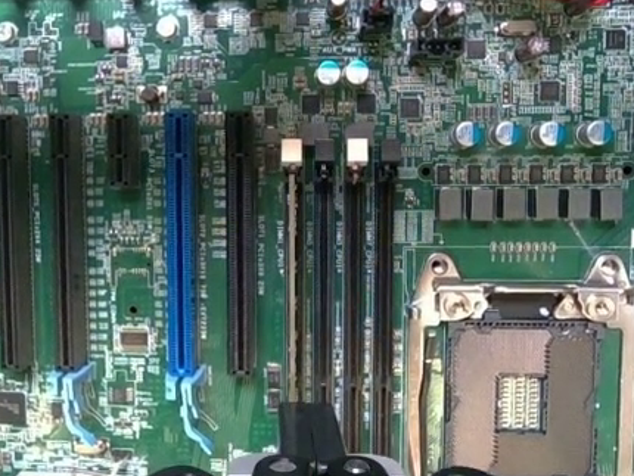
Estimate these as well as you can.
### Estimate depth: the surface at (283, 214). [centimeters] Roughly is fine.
20 centimeters

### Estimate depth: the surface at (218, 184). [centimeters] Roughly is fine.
20 centimeters

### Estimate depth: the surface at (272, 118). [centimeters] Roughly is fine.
20 centimeters

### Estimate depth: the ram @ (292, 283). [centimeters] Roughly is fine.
20 centimeters

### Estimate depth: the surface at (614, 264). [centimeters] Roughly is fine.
20 centimeters

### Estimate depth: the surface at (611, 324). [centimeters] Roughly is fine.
20 centimeters

